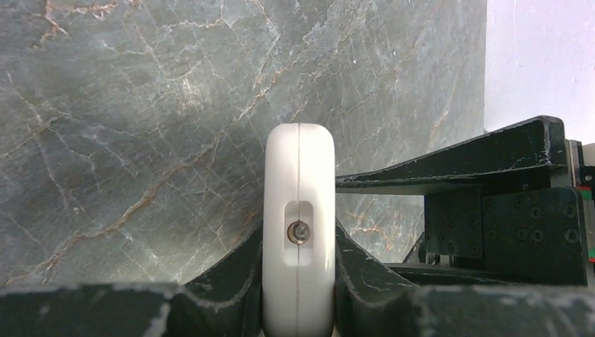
<question>As seen in the photo, which lies farther from the camera: point 165,45 or point 221,127?</question>
<answer>point 221,127</answer>
<question>As seen in the photo, which lies farther from the camera: point 1,213 or point 282,275?</question>
<answer>point 1,213</answer>
<question>As seen in the photo, which lies farther from the camera: point 538,8 or point 441,114?</question>
<answer>point 538,8</answer>
<question>Depth of point 270,89 from the viewer? [cm]</question>
<answer>roughly 18.9 cm</answer>
<question>Distance, point 1,213 to point 282,275? [cm]</question>
<answer>roughly 8.8 cm</answer>
<question>For the log: distance between point 538,8 and point 270,89? [cm]</question>
<answer>roughly 59.6 cm</answer>
